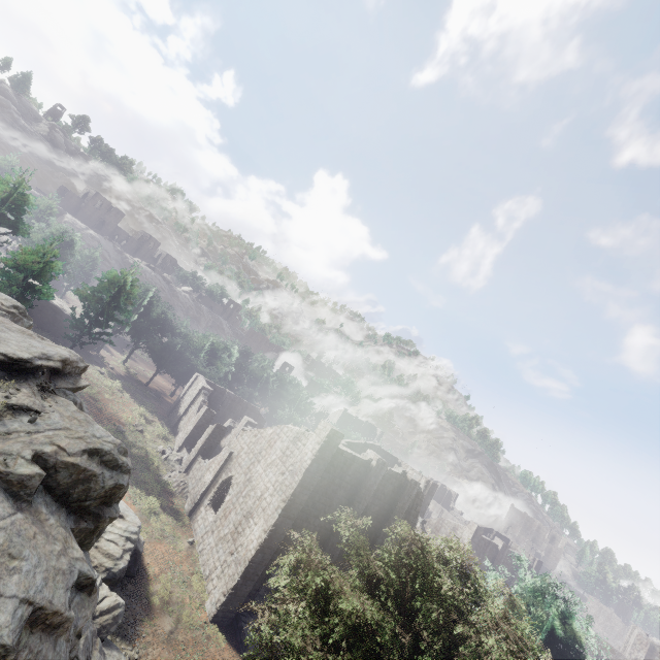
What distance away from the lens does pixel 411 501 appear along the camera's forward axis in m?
26.3

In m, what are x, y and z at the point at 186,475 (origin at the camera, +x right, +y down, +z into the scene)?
(-13.40, 13.59, 30.73)

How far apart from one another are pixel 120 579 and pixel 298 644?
41.0 feet

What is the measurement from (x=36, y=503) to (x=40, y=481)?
0.45 meters

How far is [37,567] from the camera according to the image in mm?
4965

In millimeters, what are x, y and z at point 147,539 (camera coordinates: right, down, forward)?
(-11652, 13434, 21125)

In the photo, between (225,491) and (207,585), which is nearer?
(207,585)

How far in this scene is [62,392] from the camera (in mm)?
9617

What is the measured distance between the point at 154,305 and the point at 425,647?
5031 centimetres

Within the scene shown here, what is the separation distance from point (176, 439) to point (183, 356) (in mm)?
16585

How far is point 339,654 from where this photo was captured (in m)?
9.27

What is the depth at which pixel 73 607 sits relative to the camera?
18.4 feet

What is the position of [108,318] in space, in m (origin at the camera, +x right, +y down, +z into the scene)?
(-21.11, -1.13, 31.50)

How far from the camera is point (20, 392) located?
25.2 ft

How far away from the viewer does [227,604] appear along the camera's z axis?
19000mm

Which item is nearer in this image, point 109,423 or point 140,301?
point 109,423

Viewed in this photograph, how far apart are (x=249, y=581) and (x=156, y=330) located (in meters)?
42.9

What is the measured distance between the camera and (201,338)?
2178 inches

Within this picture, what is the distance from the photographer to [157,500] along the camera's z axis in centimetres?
2525

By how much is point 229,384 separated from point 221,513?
139 ft

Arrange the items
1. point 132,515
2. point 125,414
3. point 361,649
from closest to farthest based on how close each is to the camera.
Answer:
point 361,649 < point 132,515 < point 125,414

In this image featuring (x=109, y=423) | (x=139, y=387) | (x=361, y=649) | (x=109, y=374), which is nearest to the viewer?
(x=361, y=649)

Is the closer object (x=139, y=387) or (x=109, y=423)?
(x=109, y=423)
